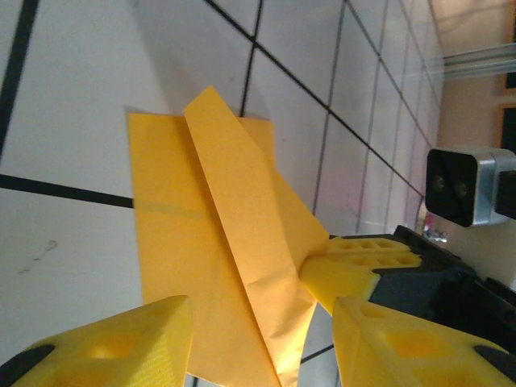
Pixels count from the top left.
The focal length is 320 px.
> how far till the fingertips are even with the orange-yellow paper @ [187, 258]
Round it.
5cm more.
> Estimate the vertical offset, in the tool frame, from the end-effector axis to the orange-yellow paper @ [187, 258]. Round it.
Shift 2cm down.
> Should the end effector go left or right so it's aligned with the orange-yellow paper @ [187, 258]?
I'd say left.
